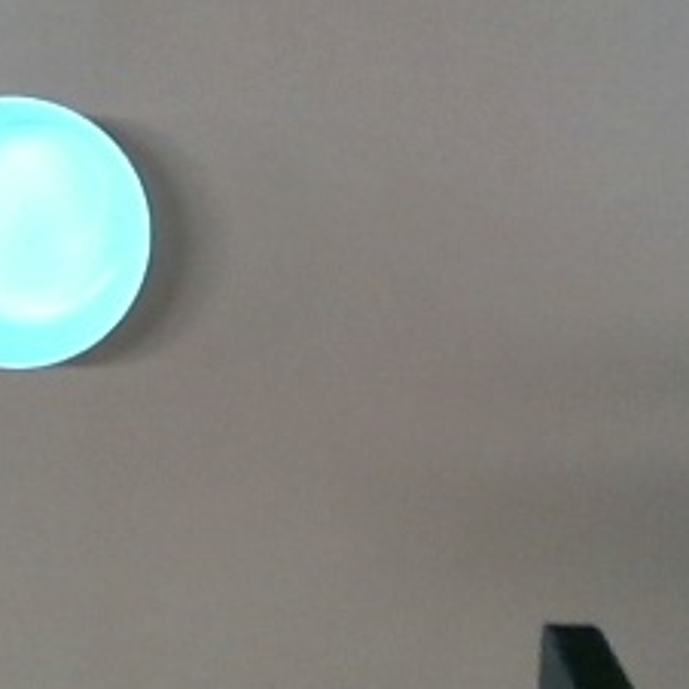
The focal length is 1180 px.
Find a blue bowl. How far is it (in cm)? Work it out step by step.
Pixel: (13, 236)
Edge pixels: (13, 96), (13, 367)
Size in pixels = 367 - 96 = 271 px
Actual size ≈ 12.3 cm
Distance from the camera = focal length * actual size / size in pixels = 1180 * 12.3 / 271 = 53.6 cm
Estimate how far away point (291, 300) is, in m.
0.564
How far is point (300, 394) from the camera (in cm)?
56.8
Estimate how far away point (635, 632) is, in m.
0.579
